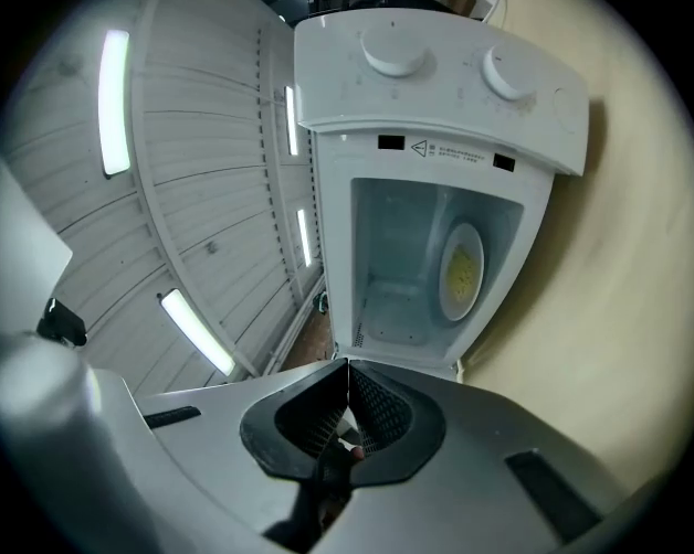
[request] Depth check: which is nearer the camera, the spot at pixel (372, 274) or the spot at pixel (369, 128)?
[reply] spot at pixel (369, 128)
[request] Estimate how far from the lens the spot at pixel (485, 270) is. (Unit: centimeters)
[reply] 16.1
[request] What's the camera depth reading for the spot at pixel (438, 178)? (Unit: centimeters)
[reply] 10.5
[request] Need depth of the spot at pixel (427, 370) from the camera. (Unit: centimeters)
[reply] 25.1
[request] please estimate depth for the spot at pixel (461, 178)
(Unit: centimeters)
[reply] 9.9
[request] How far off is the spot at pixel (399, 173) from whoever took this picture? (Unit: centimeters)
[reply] 11.1
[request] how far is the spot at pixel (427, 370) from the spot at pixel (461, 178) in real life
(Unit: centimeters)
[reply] 28.5
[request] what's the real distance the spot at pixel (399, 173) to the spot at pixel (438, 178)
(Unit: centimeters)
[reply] 3.0
